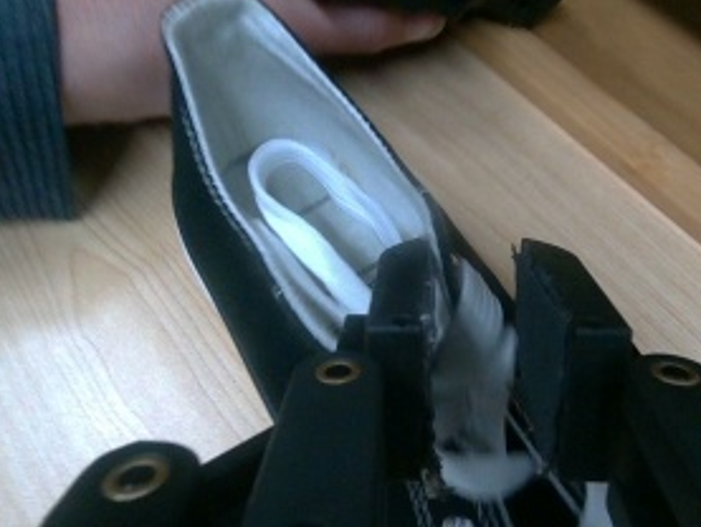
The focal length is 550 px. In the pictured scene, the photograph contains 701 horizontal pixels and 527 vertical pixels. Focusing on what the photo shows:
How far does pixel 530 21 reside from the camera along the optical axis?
0.226 m

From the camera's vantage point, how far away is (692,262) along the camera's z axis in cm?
18.8

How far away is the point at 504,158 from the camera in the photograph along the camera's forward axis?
213 mm

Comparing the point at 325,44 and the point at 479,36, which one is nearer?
the point at 325,44

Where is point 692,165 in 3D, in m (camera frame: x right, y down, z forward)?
(0.131, -0.037, 0.196)

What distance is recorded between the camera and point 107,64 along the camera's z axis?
0.175 m

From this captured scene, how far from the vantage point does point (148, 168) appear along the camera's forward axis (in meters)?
0.224

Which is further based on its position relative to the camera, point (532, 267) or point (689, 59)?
point (689, 59)

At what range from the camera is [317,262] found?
131mm

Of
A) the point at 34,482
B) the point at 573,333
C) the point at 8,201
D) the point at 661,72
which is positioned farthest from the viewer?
the point at 661,72

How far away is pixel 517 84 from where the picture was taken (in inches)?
8.86

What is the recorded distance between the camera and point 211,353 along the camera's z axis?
19.0 centimetres

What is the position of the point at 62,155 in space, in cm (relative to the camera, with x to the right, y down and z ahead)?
(-9.0, -3.4, 18.6)

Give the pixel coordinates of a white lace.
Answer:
(471, 340)

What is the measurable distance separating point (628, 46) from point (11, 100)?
232 mm

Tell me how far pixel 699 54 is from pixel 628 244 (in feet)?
0.339

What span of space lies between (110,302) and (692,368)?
0.607 ft

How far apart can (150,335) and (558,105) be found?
0.575ft
